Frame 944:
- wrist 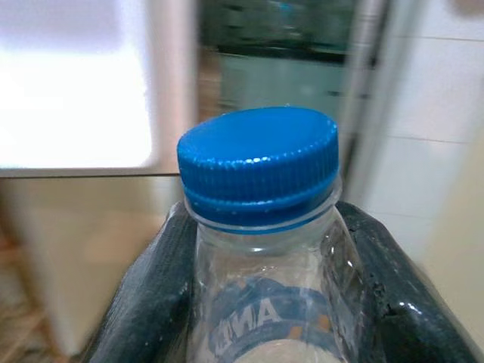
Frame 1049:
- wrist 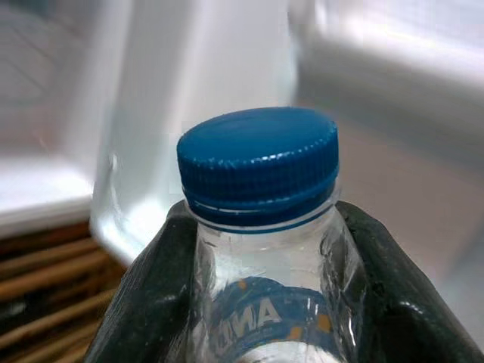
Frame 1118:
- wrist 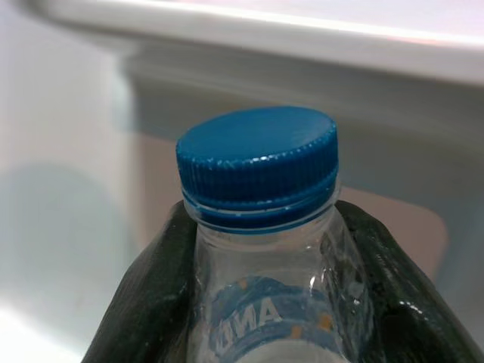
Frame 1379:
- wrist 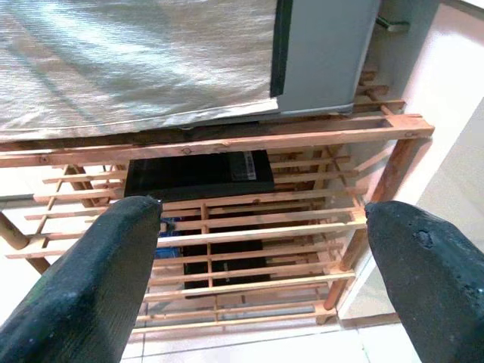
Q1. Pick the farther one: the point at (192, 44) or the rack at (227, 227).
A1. the rack at (227, 227)

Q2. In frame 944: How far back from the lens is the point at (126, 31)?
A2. about 0.278 metres

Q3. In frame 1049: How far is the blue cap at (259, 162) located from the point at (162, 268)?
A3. about 0.030 metres

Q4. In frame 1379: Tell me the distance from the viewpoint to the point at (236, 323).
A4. about 0.829 metres

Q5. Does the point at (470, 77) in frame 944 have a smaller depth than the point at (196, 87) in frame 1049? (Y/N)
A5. N

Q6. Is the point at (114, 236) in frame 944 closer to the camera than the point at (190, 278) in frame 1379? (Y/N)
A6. N

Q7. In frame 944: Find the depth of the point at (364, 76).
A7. about 0.938 metres

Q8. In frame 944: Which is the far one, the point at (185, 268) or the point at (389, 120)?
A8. the point at (389, 120)

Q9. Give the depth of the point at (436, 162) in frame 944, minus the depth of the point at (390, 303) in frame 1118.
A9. 0.874 metres

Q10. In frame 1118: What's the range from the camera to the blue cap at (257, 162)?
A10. about 0.056 metres

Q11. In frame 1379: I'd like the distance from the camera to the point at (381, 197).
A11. about 0.511 metres

